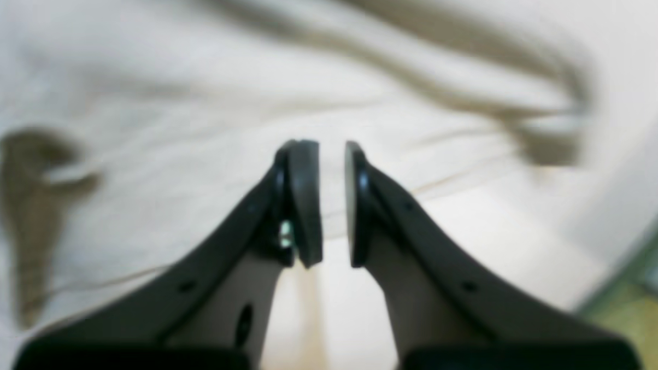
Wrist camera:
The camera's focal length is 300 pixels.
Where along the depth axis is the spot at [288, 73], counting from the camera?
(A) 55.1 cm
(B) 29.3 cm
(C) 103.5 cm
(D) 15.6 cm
(D)
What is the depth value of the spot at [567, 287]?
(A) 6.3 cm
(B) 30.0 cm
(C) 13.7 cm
(B)
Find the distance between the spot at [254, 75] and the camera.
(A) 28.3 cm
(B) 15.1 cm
(B)
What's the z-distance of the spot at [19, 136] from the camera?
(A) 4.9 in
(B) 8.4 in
(A)
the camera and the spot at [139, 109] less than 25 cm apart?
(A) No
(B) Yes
(B)
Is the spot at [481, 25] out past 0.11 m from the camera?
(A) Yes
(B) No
(A)
